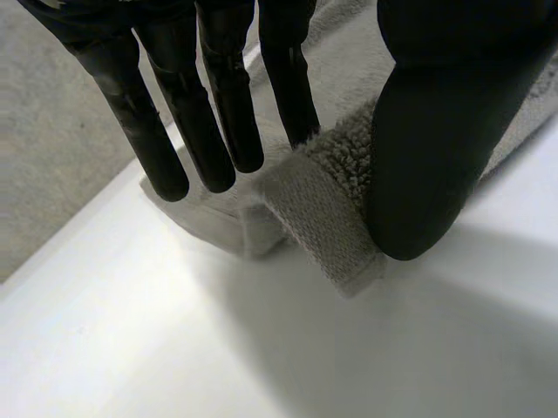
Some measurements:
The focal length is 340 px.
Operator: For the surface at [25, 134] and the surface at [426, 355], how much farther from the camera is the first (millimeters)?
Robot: About 382 millimetres further away.
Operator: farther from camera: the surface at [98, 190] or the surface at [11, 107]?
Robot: The surface at [98, 190] is deeper.
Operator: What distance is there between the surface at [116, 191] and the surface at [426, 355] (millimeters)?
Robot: 529 millimetres
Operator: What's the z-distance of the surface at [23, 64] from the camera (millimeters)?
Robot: About 537 millimetres.
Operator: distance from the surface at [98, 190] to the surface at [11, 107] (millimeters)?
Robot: roughly 180 millimetres
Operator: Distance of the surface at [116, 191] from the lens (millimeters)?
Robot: 561 millimetres or so.
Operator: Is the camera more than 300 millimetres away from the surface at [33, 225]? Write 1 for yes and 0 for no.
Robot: 1
